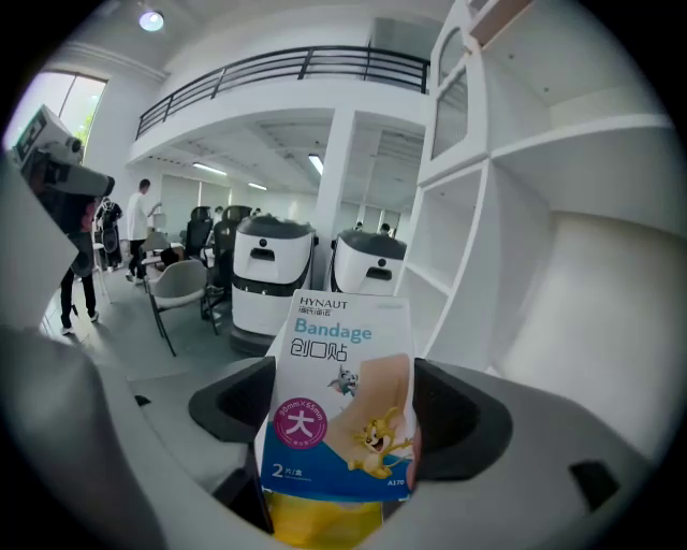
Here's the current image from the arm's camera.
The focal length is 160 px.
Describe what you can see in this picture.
My gripper is holding a small box of bandages with cartoon characters on it, in a bright white room with shelves, chairs, two white-and-black robot-like machines, a railed balcony and a few people in the background.

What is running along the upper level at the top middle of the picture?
A black metal railing.

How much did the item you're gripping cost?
I can't tell from the photo.

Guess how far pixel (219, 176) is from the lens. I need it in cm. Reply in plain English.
About 405.2 cm from the camera.

